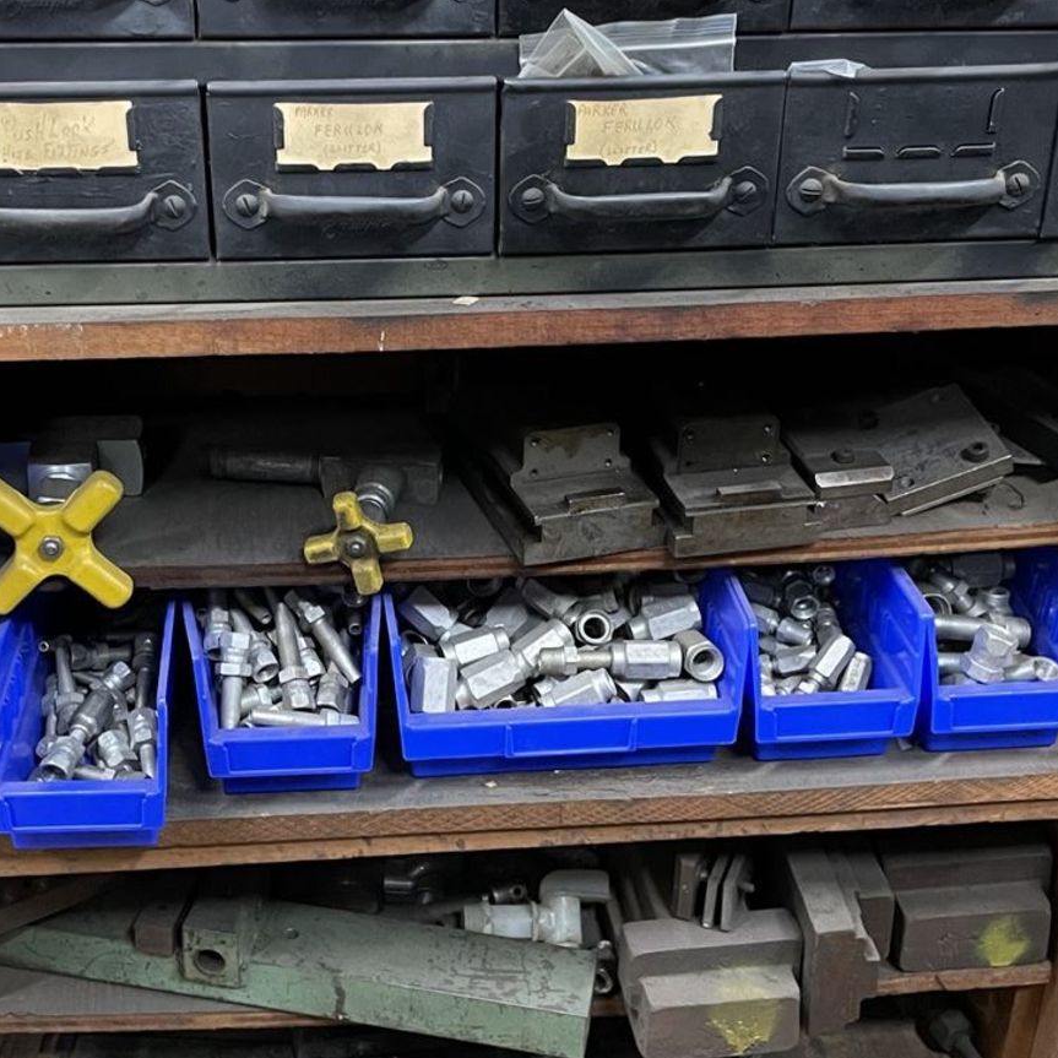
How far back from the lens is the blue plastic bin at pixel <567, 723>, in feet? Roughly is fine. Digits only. 5
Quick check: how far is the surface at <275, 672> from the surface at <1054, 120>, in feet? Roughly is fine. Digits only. 2
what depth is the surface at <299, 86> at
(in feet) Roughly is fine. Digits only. 4
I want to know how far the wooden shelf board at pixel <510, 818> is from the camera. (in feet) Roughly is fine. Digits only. 5
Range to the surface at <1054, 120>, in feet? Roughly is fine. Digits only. 4
